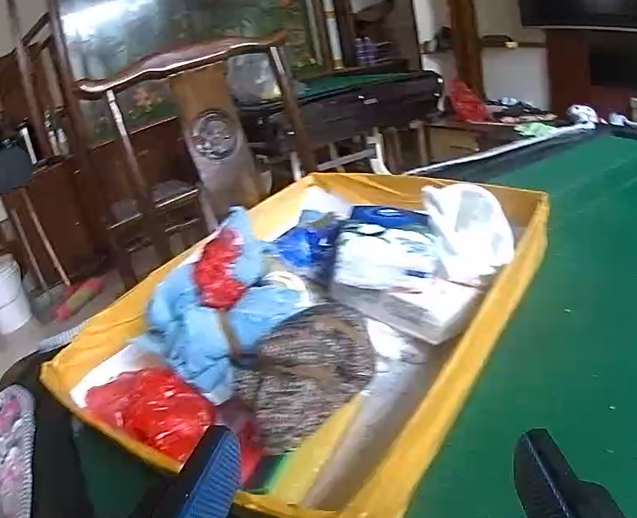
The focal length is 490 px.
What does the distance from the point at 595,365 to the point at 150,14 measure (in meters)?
3.306

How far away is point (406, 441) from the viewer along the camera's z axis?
17.2 cm

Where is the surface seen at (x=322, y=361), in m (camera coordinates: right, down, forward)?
(0.002, 0.044, 0.207)

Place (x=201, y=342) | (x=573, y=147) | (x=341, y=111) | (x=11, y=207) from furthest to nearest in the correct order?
(x=11, y=207), (x=341, y=111), (x=573, y=147), (x=201, y=342)

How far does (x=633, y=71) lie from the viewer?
6.807ft

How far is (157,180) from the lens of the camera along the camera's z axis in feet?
9.652

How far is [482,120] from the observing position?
2.776m

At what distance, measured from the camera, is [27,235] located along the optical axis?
8.154 ft

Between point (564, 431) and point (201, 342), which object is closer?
point (564, 431)

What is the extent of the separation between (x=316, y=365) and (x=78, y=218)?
9.282 ft

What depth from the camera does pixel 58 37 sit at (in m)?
2.486

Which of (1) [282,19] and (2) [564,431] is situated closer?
(2) [564,431]

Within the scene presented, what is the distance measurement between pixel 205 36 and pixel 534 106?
7.146ft

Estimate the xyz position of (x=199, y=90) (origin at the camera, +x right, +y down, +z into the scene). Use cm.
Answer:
(-23.6, -33.2, 90.3)

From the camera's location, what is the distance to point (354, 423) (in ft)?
0.773

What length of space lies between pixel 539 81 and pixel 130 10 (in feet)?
8.520

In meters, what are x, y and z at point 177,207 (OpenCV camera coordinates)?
(-0.582, -0.219, 1.962)

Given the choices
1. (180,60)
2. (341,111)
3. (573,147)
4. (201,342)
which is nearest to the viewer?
(201,342)

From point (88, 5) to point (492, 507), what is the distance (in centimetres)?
334.4

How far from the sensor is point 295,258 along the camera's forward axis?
0.298m

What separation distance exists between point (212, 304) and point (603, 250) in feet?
0.950

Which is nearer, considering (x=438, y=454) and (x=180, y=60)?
(x=438, y=454)

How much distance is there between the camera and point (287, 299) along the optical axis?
26.6cm
